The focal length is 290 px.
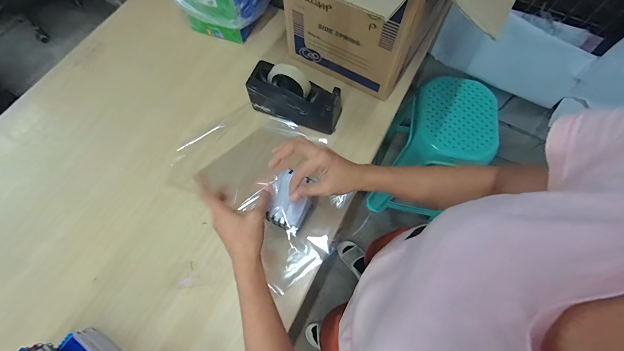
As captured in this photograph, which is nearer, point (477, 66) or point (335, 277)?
point (477, 66)

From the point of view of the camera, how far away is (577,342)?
0.512 ft

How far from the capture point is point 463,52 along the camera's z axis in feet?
3.581

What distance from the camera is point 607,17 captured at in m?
0.973

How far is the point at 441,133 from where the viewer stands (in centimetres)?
100.5

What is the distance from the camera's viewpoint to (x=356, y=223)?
4.892 ft

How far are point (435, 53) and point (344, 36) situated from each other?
73.4cm

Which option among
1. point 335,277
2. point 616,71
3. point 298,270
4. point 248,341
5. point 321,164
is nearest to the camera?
point 248,341

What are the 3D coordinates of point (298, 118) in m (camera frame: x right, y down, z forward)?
(-0.031, -0.130, 0.659)

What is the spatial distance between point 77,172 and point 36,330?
0.341m

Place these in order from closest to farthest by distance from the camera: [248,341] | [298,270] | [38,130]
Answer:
[248,341] < [298,270] < [38,130]

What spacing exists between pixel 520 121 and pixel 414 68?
3.367 ft

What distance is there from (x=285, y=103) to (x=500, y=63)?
92.4 centimetres

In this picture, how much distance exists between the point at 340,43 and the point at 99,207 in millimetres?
662

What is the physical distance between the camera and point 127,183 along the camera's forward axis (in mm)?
713

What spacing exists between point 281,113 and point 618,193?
572 mm

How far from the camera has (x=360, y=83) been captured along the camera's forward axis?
70.6cm

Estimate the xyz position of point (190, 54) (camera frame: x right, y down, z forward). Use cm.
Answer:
(-32.9, -32.7, 78.2)

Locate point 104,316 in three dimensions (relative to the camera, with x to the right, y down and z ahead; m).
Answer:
(-0.389, 0.265, 0.543)

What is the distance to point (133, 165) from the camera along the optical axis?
0.727 m

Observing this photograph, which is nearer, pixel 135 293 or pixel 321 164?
pixel 321 164

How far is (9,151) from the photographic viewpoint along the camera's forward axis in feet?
2.184
